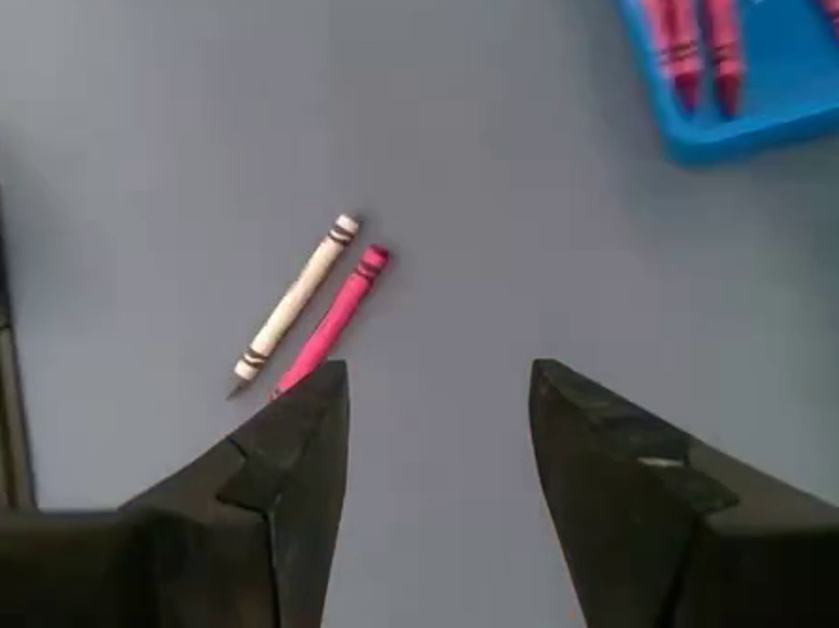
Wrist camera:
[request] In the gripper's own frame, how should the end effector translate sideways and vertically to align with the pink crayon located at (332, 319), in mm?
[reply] 31 to the left, 41 down
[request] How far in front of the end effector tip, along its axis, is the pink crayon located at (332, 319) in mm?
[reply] 125
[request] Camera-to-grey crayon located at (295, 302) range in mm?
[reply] 244
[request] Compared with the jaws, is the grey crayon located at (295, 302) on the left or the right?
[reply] left
